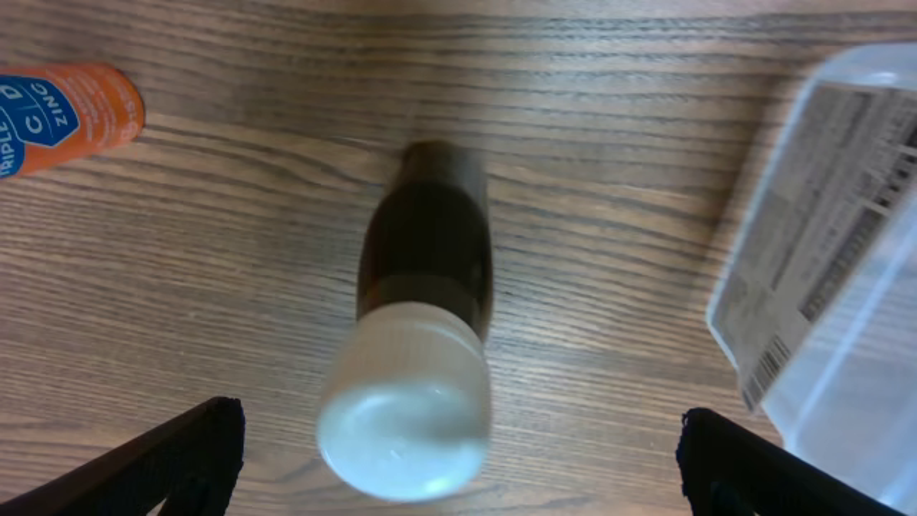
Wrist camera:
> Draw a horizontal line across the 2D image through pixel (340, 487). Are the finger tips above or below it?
Above.
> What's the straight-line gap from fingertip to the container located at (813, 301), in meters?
0.100 m.
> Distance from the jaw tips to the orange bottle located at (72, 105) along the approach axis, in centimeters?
6.9 cm.
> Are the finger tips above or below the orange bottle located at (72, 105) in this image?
Below.
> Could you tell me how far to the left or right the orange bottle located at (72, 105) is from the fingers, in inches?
4.4 in left.
